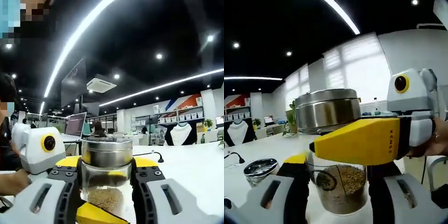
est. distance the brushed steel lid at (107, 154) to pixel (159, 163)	1.7 ft
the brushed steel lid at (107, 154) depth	0.3 ft
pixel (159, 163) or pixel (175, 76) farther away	pixel (175, 76)
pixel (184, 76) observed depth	10.3 ft
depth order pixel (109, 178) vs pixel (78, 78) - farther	pixel (78, 78)
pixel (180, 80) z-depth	9.5 ft
